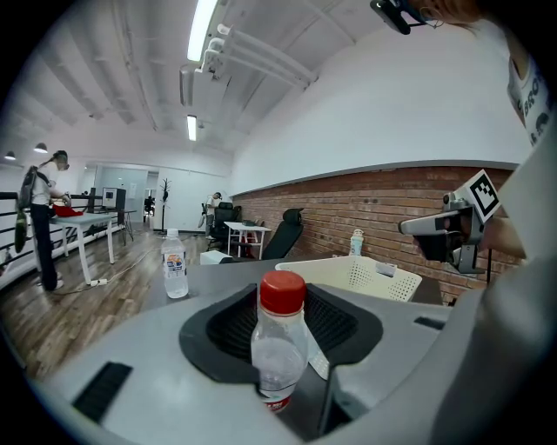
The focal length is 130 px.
The spot at [165, 195] vs the spot at [379, 181]: is the first one nearer the camera? True or false? -> False.
What's the z-distance of the spot at [332, 306] from the camera, in inches? Digits only. -> 2.4
What's the distance to the spot at [365, 207] from the camera position, in inches? Digits only. -> 36.2
Could you work out the distance between the spot at [379, 181] and the spot at [396, 267], in inches? Digits only. -> 24.6
From the camera, how far is the spot at [297, 100], in inches? Digits only. -> 58.9
I need to know which of the spot at [278, 209] and the spot at [396, 267] is farther from the camera. -> spot at [278, 209]
Now find how far the spot at [278, 209] is from the spot at [332, 306]. Give it in inches. Digits only. -> 74.8
